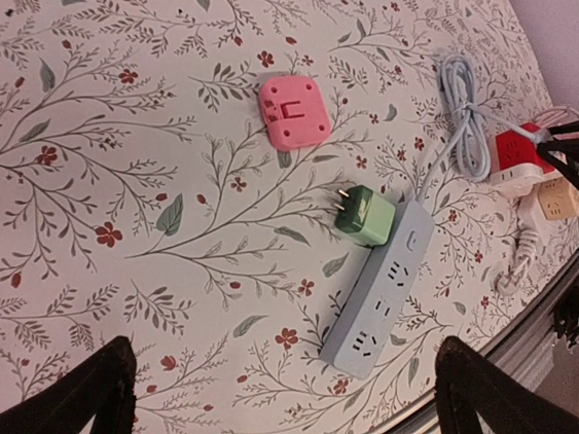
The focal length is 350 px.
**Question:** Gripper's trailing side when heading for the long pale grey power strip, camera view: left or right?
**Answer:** Left

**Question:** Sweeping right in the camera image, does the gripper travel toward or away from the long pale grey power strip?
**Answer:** Toward

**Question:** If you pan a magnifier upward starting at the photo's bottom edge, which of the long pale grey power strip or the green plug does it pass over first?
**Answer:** The long pale grey power strip

